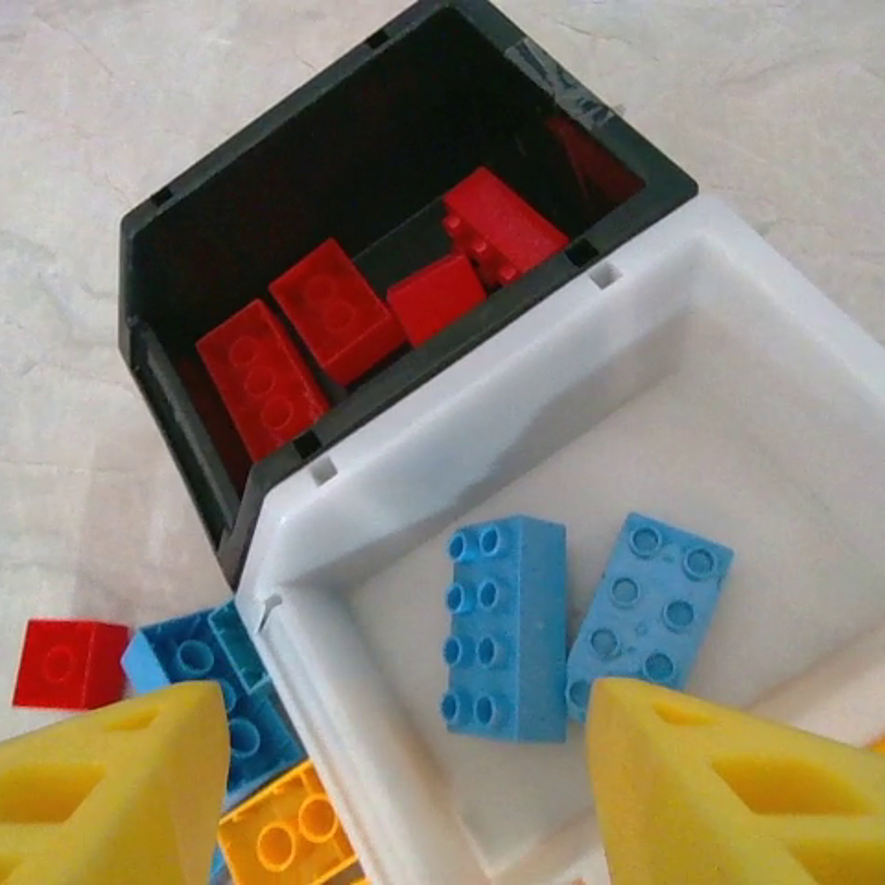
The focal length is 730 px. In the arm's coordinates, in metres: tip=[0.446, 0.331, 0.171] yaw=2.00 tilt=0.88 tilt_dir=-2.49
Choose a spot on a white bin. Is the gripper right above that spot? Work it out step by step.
White bin: pixel (367, 471)
Spot straight below the gripper: (519, 731)
Error right in the image ≈ -0.030 m
Error up in the image ≈ 0.064 m
Image right, in the arm's axes = (cos(yaw), sin(yaw)) = (cos(2.00), sin(2.00)) = (-0.416, 0.909)
Image up, in the arm's axes = (-sin(yaw), cos(yaw)) = (-0.909, -0.416)
Move = error right × image right + error up × image up = -0.030 × (-0.416, 0.909) + 0.064 × (-0.909, -0.416) = (-0.046, -0.054) m
Goal = tip + move = (0.446, 0.331) + (-0.046, -0.054) = (0.400, 0.277) m
Length of the move = √((-0.046)² + (-0.054)²) = 0.071 m
Lined up (within 0.02 m)? 0.071 ≥ 0.02, so no
